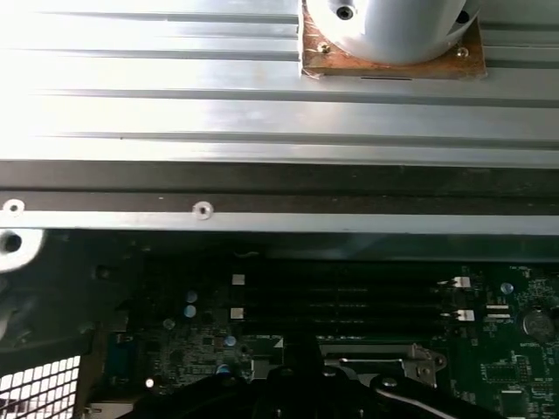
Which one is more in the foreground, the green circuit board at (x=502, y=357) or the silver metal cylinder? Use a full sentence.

Measured from the camera, the closer of the green circuit board at (x=502, y=357) and the silver metal cylinder is the green circuit board.

